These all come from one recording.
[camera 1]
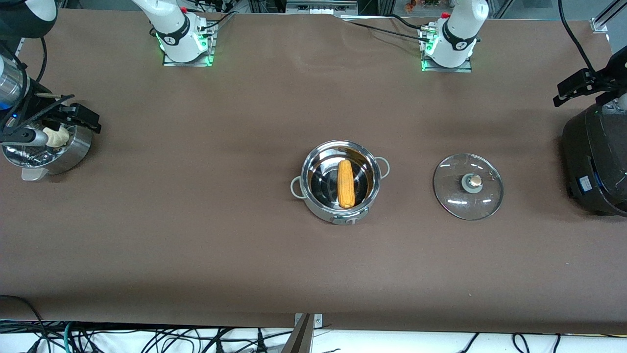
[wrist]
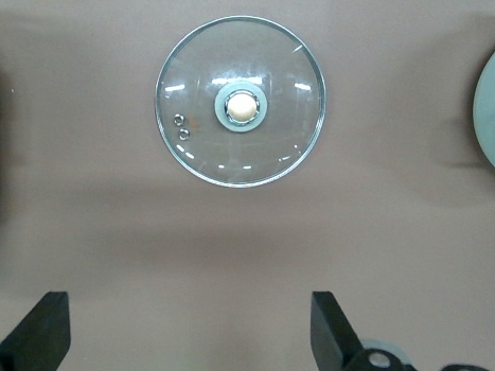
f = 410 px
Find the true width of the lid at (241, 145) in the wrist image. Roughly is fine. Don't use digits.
twenty-four centimetres
